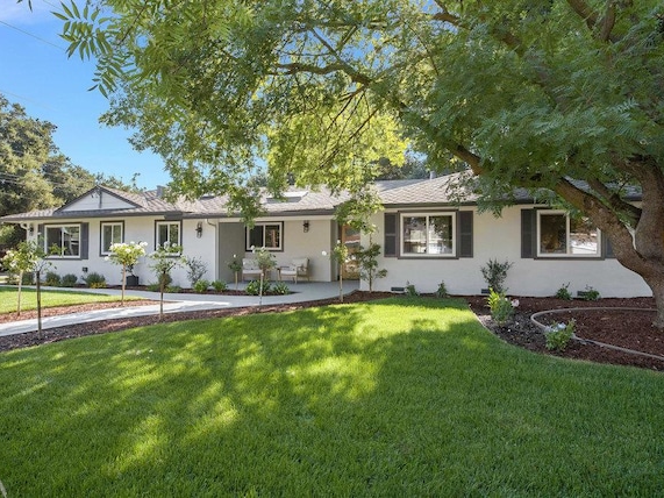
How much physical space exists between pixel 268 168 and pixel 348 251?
3346mm

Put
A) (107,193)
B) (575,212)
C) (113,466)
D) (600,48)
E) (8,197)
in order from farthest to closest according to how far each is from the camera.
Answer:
(8,197) → (107,193) → (575,212) → (600,48) → (113,466)

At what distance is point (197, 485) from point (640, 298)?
11244 mm

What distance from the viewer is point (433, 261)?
1170cm

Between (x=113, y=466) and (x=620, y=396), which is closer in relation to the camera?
(x=113, y=466)

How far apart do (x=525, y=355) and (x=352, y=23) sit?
5304 mm

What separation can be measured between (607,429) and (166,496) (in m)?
3.09

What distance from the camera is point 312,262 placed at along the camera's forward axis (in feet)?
52.8

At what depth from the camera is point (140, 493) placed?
2.31 m

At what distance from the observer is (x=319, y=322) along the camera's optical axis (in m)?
7.03

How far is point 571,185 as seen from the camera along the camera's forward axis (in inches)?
256

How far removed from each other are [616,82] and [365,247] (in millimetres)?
8456

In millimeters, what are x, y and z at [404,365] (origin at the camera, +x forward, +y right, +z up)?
(4538, 801, -1296)

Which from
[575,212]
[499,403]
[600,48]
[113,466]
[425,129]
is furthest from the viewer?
[575,212]

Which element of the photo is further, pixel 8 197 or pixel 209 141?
pixel 8 197

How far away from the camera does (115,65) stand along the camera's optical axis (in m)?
1.36

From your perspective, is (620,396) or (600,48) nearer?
(620,396)

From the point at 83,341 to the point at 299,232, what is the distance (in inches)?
416

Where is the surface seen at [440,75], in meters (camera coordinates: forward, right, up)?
(5.59, 1.48, 2.38)

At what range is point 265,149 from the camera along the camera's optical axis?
992 centimetres

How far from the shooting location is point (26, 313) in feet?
30.4

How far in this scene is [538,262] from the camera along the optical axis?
10967 mm

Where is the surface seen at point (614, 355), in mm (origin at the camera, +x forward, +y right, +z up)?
(5053, 3493, -1315)
